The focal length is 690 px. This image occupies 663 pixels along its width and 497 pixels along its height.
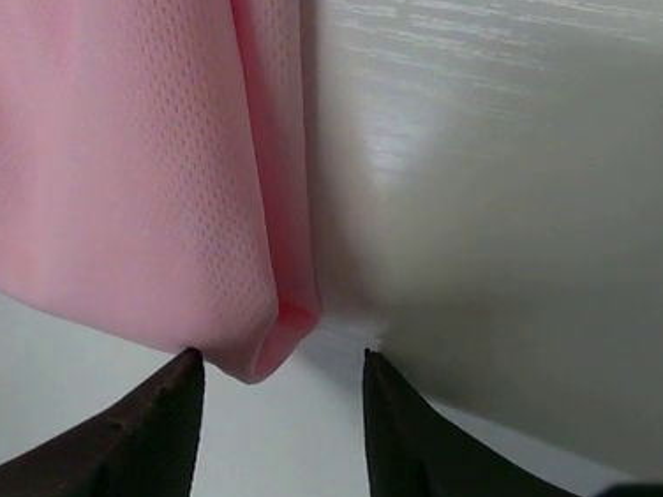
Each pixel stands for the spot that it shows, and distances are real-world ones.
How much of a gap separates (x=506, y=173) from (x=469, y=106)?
0.012 metres

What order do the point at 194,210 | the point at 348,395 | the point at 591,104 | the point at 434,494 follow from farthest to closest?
the point at 348,395
the point at 194,210
the point at 591,104
the point at 434,494

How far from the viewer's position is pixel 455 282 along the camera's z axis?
0.126 m

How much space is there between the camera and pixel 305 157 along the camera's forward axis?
0.130 metres

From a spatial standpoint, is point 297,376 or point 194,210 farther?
point 297,376

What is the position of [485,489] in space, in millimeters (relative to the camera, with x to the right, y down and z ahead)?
(17, 27, 76)

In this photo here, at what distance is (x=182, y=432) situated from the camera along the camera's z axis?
4.74 inches

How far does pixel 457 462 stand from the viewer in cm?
8.6

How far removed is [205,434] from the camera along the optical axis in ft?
0.653

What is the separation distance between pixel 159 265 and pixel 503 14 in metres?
0.076

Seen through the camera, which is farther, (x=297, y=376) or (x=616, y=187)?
(x=297, y=376)

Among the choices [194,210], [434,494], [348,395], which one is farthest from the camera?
[348,395]

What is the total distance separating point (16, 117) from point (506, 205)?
0.101m

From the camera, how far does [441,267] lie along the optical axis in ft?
0.413

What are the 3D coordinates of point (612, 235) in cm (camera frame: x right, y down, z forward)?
(4.3, -0.2, 10.6)

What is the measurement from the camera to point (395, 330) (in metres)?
0.139

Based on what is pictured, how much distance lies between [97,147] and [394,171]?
0.178 feet

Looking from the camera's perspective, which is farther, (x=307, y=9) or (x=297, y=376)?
(x=297, y=376)

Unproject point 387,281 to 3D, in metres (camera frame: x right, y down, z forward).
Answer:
(0.011, 0.006, 0.134)

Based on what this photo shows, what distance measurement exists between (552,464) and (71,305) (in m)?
0.107

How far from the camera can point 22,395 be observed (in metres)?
0.260

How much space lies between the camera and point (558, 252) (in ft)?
0.369

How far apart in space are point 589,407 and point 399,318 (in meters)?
0.038
